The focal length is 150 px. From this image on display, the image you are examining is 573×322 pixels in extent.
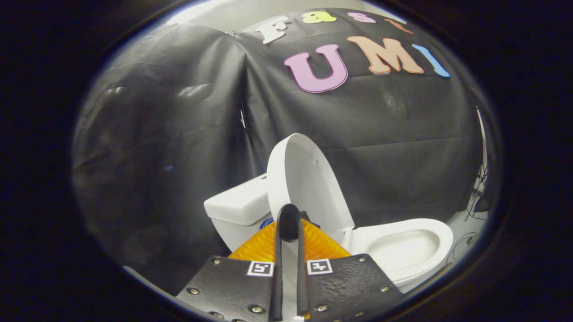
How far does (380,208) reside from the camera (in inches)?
25.24

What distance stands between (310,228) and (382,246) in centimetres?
46.5

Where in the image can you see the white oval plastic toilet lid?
(309, 188)

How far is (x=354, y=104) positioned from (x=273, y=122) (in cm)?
42.3

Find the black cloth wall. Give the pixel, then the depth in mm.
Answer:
[394,134], 544 mm

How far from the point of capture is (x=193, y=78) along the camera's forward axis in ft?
1.506

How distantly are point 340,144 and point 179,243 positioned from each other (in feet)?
2.863

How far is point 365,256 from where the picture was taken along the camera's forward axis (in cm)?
6.5

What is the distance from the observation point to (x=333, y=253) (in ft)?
0.262

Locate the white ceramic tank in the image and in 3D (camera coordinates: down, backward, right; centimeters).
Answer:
(239, 203), at (5.7, -18.7, -7.0)

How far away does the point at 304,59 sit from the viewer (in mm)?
601

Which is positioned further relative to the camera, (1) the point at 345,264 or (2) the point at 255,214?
(2) the point at 255,214

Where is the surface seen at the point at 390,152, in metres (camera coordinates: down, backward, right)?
(-0.076, -0.571, 0.464)

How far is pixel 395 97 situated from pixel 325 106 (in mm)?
364

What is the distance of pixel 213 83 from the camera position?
20.43 inches

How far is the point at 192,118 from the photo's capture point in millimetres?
466

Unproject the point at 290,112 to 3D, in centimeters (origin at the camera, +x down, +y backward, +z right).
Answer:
(-33.0, -73.5, 0.0)

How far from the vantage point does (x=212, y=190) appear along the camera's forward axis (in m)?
0.500

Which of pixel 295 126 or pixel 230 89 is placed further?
pixel 295 126

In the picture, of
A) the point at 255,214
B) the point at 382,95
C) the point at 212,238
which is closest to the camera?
the point at 255,214
